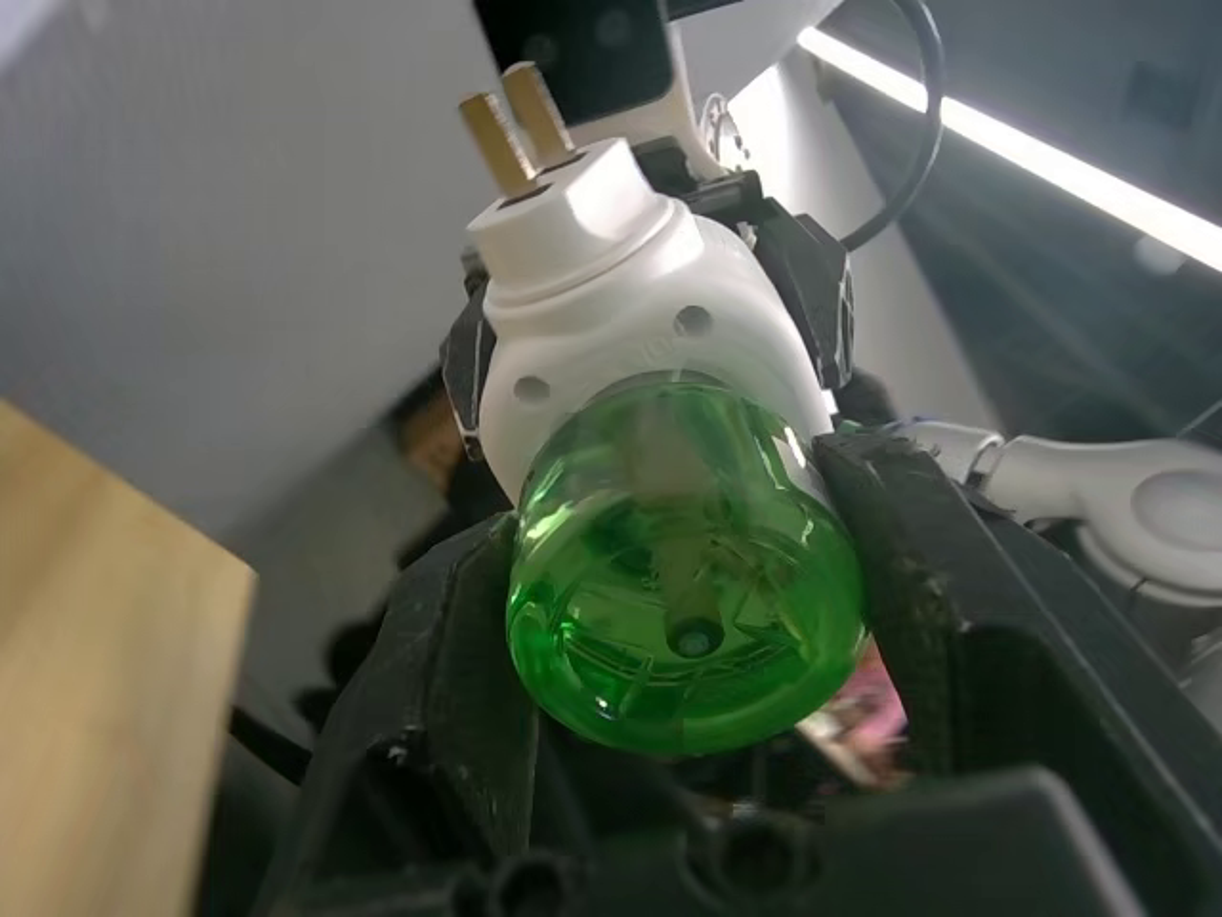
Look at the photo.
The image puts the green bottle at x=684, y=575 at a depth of 8.4 cm.
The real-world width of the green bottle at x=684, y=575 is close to 3.9 cm.
